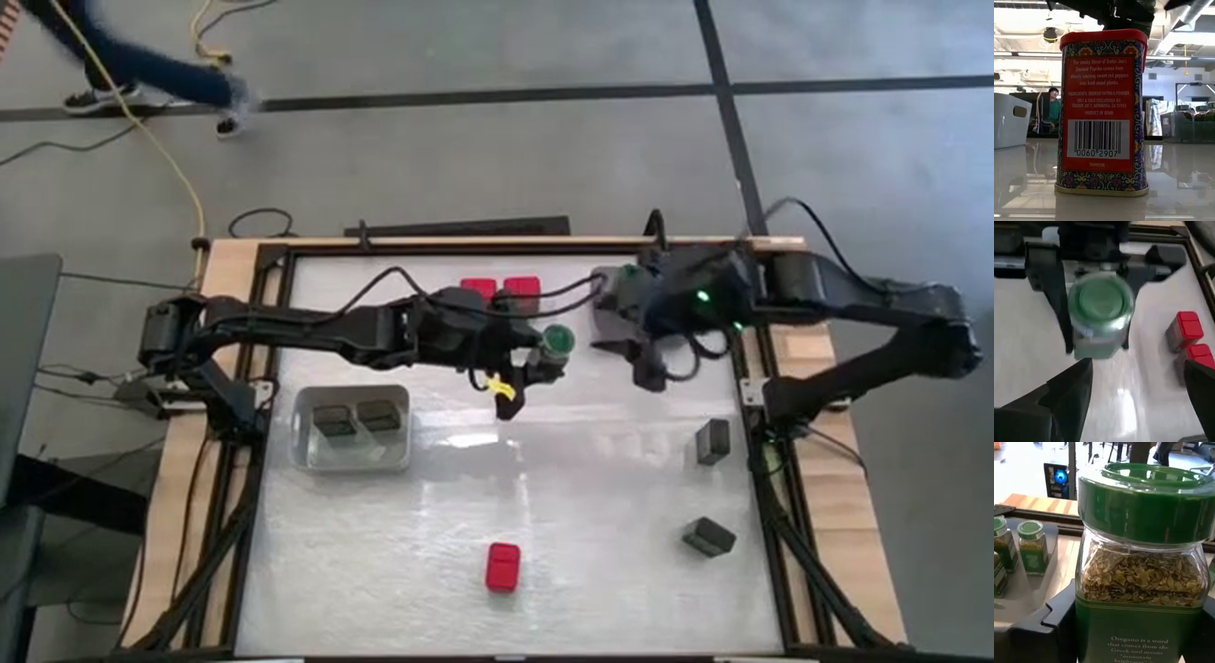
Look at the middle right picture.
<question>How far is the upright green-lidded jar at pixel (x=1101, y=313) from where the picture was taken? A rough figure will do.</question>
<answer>13 cm</answer>
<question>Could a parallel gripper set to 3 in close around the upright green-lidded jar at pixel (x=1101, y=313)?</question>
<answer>yes</answer>
